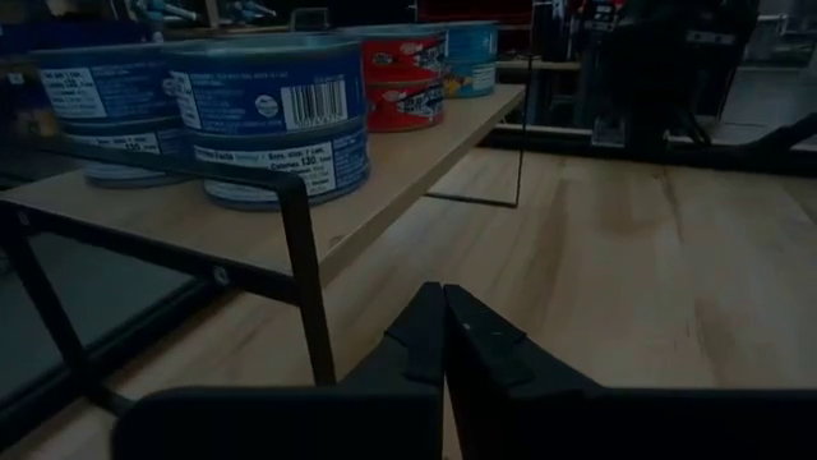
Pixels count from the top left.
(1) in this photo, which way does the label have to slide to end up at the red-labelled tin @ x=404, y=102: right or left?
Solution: Right
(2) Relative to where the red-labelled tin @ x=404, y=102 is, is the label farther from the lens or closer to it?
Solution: Closer
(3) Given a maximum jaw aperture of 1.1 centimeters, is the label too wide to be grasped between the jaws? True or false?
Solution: True
